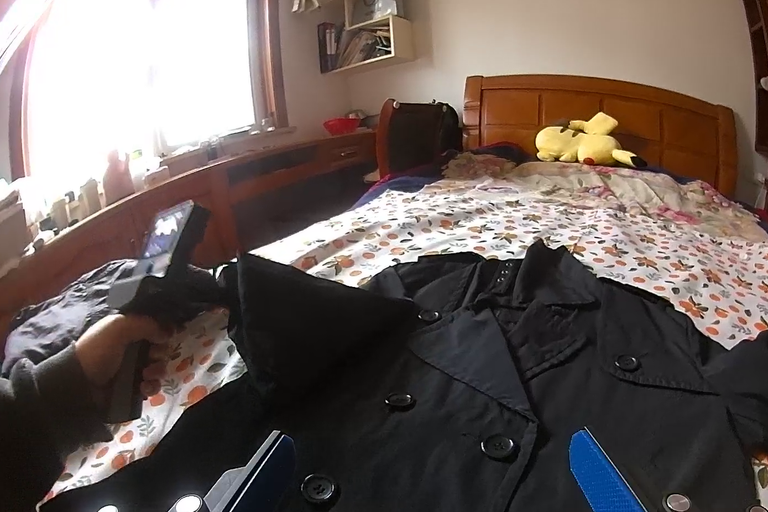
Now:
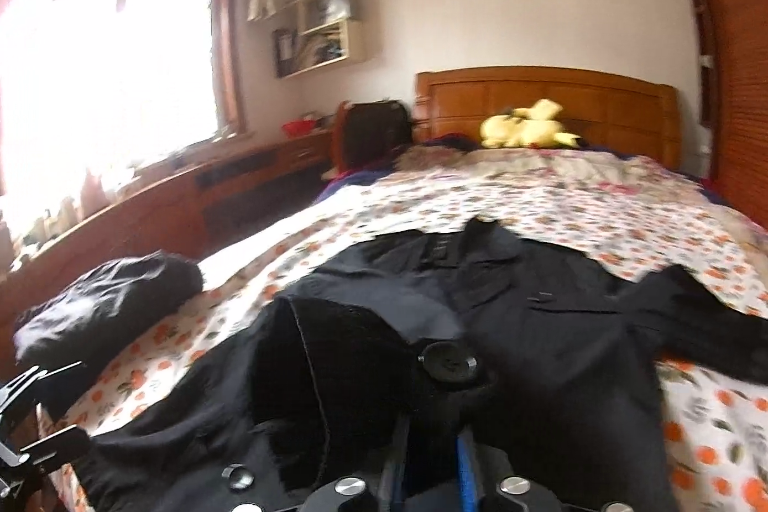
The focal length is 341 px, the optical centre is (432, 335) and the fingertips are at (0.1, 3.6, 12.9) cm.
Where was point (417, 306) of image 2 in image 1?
[478, 364]
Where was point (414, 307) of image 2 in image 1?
[474, 369]
